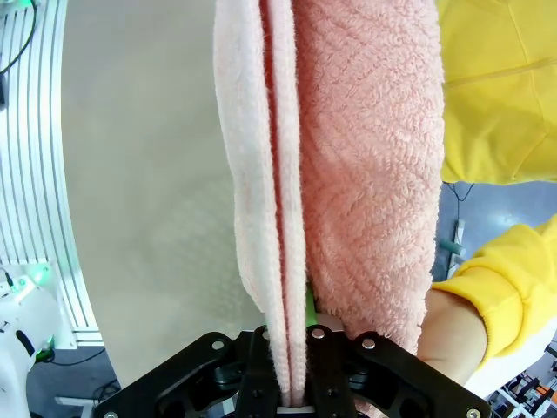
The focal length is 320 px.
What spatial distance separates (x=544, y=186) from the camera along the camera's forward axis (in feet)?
6.70

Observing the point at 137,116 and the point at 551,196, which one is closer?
the point at 137,116

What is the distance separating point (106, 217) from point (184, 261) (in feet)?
0.51

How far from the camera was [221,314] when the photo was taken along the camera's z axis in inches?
22.19

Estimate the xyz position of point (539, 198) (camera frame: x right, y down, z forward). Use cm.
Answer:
(224.1, -13.6, 205.6)

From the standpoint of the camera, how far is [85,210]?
45.4cm

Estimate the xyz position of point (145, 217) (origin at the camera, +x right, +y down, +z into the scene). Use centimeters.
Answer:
(-21.9, 0.4, 48.4)

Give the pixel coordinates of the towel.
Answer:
[323,165]

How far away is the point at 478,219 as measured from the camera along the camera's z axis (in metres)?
1.87

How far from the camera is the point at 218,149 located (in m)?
0.49

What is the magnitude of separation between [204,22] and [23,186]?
516 mm

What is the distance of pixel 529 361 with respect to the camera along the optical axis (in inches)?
42.53

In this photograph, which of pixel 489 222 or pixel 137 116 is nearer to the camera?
pixel 137 116

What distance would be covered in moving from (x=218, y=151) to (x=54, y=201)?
39.6 cm

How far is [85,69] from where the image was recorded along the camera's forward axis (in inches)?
15.62

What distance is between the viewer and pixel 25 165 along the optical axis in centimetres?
51.4

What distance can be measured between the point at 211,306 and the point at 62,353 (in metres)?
1.60

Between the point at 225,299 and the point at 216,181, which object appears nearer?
the point at 216,181
